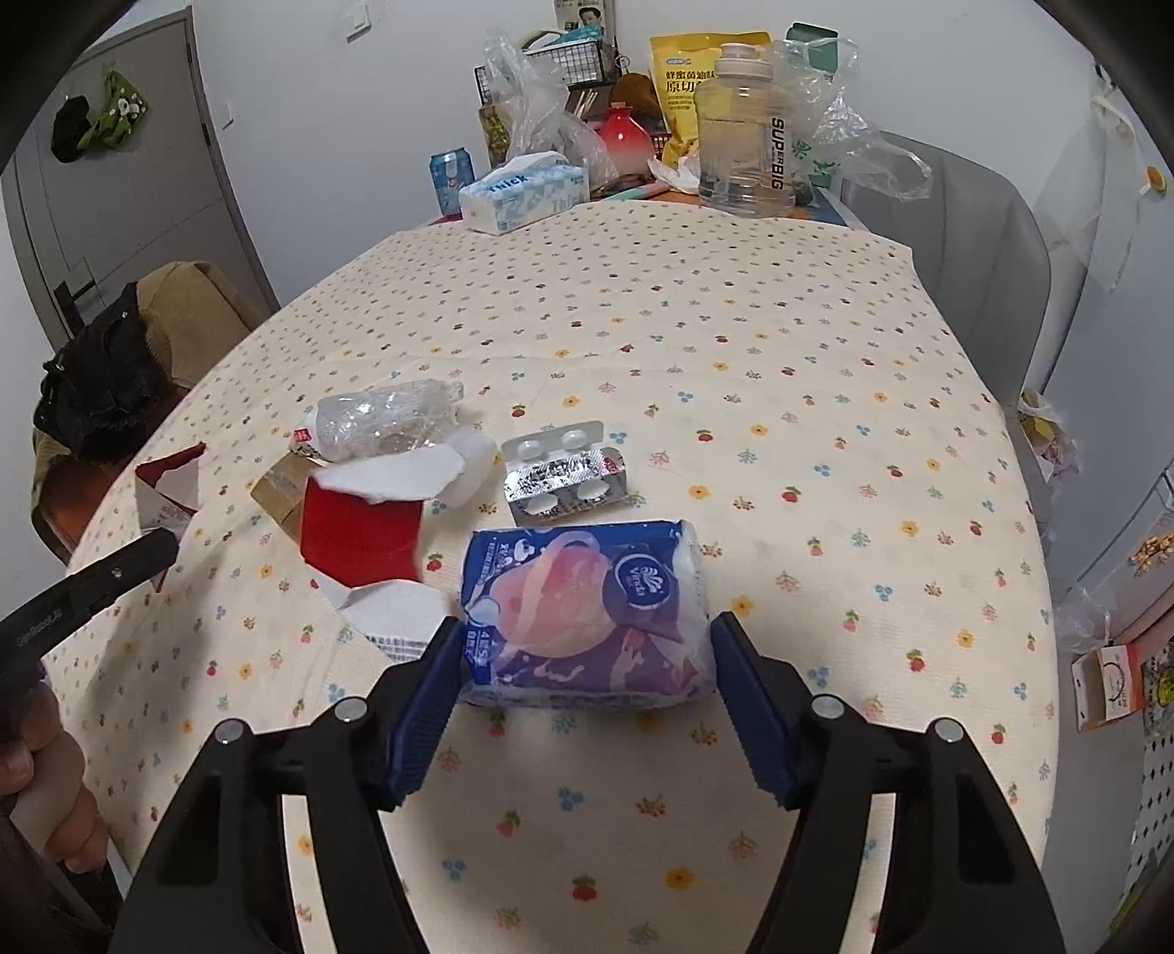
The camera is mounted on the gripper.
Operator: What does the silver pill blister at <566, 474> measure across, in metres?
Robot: Approx. 0.042 m
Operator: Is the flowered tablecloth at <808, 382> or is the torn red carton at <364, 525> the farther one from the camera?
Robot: The flowered tablecloth
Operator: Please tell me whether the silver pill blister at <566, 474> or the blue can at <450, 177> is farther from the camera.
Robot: The blue can
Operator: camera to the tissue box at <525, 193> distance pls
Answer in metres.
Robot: Approx. 0.421 m
